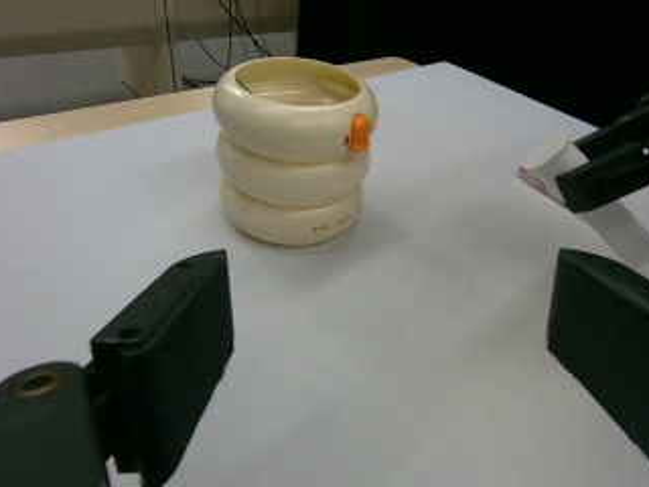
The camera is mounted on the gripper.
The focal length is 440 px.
Depth-wise, which is further back, pixel 195,343 or the tube near 623,232?
the tube near 623,232

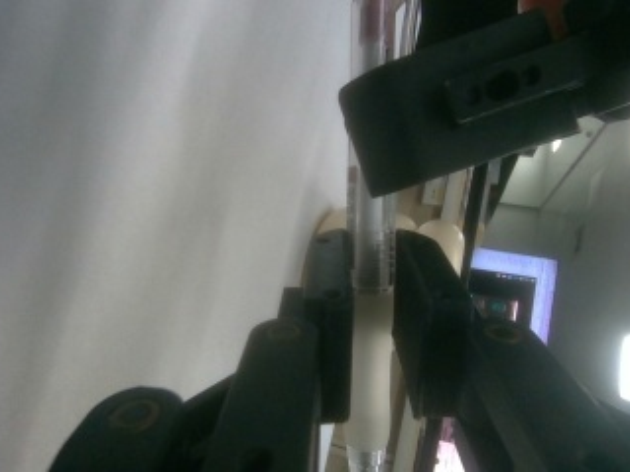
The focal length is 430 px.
Depth-wise, which is further back, pixel 627,168 or the barrel near 369,225?
pixel 627,168

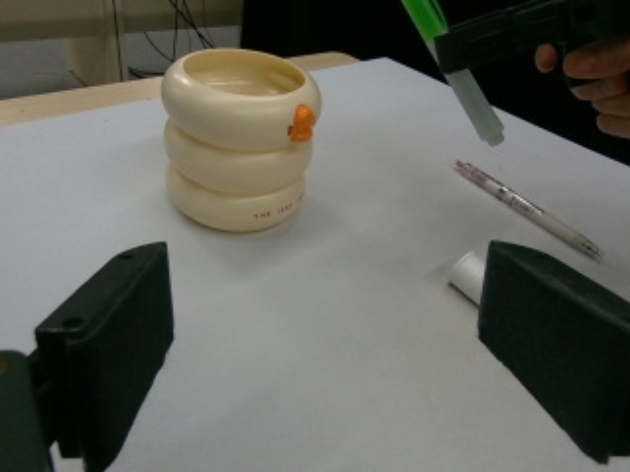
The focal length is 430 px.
Depth-wise, which is further back, the white stick near 467,274 or pixel 432,154?
pixel 432,154

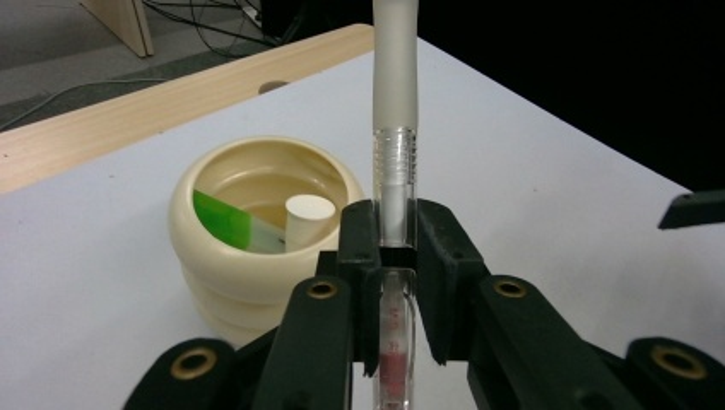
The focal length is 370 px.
Depth-wise, which is further back, pixel 24,187 or the pen near 394,328?
pixel 24,187

